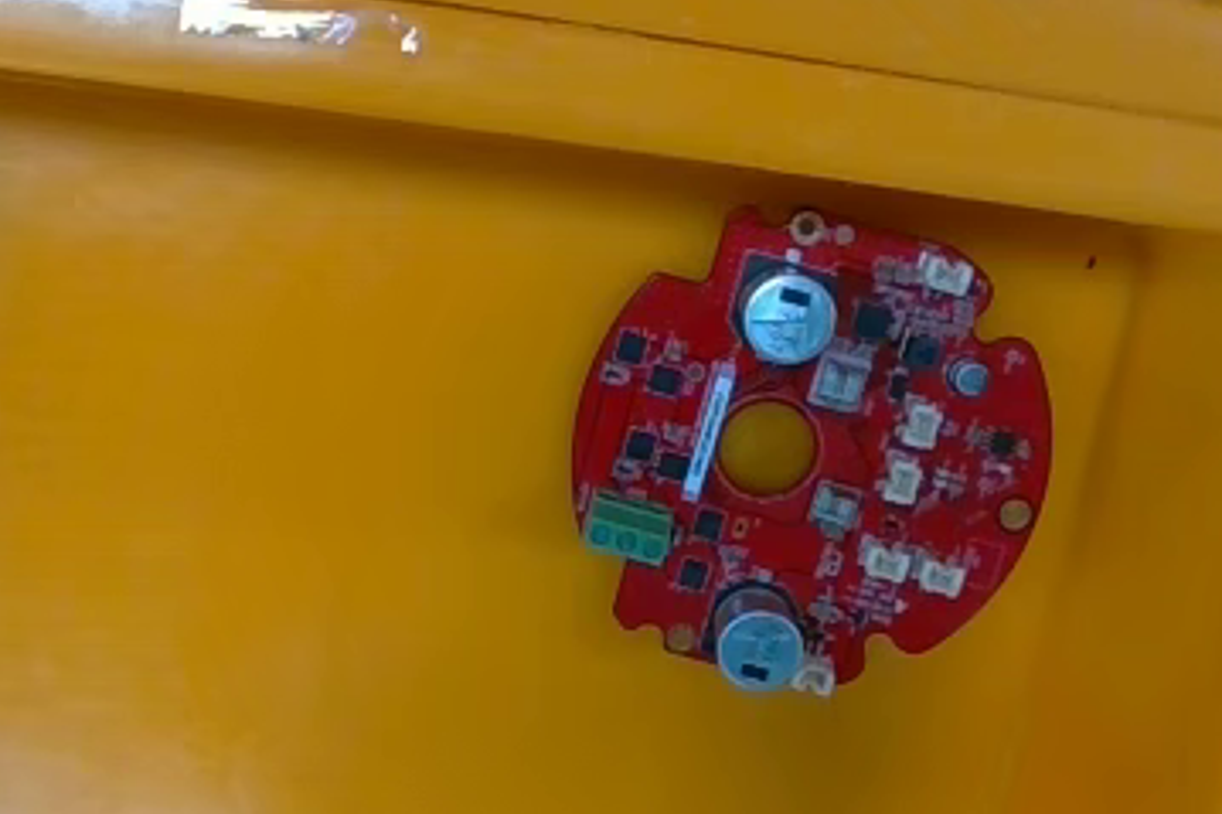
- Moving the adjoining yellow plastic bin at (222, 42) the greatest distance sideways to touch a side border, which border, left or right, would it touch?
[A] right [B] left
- [A] right
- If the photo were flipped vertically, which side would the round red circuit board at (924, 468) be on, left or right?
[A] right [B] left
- [A] right
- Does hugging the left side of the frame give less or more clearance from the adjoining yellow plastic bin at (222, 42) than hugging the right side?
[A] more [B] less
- [B] less
